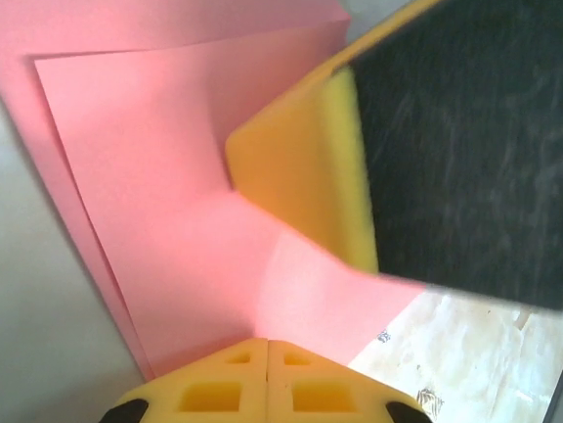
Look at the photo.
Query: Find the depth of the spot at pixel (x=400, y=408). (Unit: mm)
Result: 61 mm
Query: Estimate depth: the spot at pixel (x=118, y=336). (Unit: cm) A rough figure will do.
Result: 7 cm
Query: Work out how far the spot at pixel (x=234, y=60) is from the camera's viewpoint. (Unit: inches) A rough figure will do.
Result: 4 in
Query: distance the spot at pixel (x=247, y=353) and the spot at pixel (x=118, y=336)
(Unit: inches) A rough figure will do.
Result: 1 in
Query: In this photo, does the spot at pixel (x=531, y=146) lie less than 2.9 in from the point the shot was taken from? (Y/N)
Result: Y
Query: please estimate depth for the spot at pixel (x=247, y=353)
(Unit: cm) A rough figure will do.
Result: 8 cm
